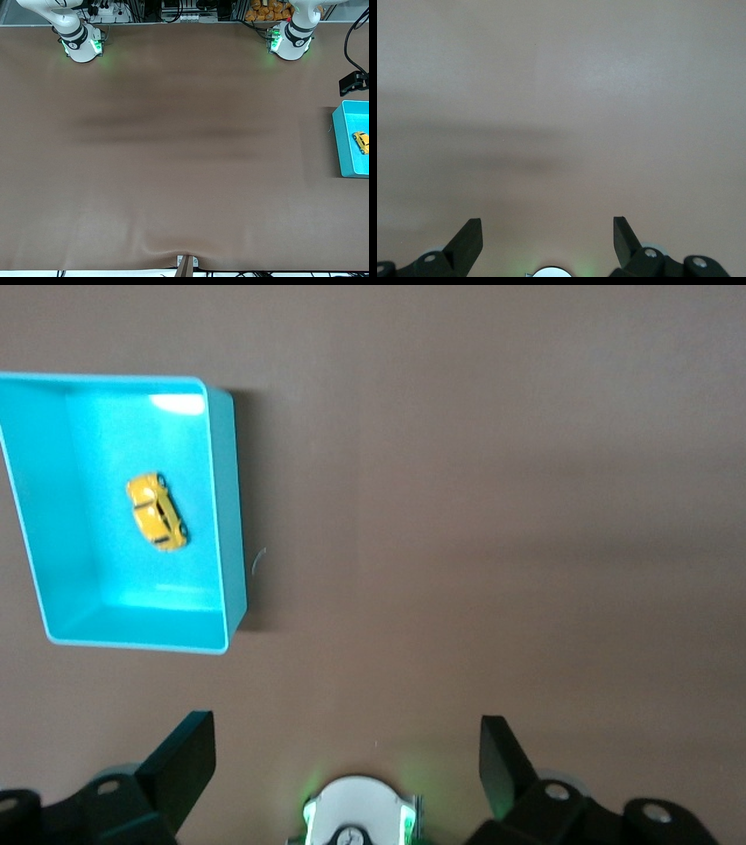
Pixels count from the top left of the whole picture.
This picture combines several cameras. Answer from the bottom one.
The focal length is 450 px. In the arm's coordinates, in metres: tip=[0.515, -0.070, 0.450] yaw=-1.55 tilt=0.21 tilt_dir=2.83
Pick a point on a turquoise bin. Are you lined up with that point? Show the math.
Turquoise bin: pixel (224, 518)
Going straight down, the gripper lands at: (391, 519)
Gap right in the image ≈ -0.200 m
Gap up in the image ≈ 0.015 m
Image right, in the arm's axes = (cos(yaw), sin(yaw)) = (cos(-1.55), sin(-1.55)) = (0.021, -1.000)
Image up, in the arm's axes = (-sin(yaw), cos(yaw)) = (1.000, 0.021)
Move = gap right * image right + gap up * image up = -0.200 * (0.021, -1.000) + 0.015 * (1.000, 0.021) = (0.011, 0.200) m
Target = tip + move = (0.515, -0.070) + (0.011, 0.200) = (0.526, 0.130) m
Length of the move = sqrt(0.011^2 + 0.200^2) = 0.200 m
Lined up (within 0.02 m)? 0.200 >= 0.02, so no
